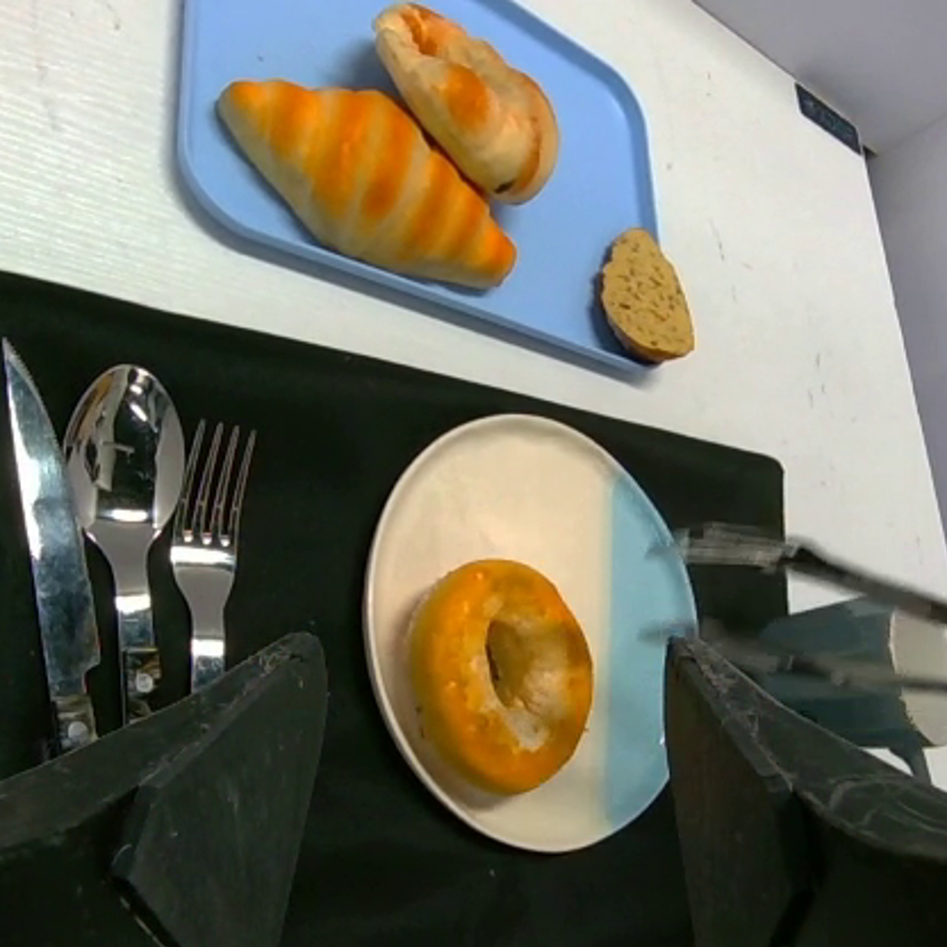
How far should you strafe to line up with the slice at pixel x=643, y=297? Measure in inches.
right 2.9 inches
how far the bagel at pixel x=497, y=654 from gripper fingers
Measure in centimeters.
about 23.6 centimeters
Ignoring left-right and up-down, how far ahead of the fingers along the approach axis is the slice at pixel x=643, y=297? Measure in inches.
about 14.8 inches
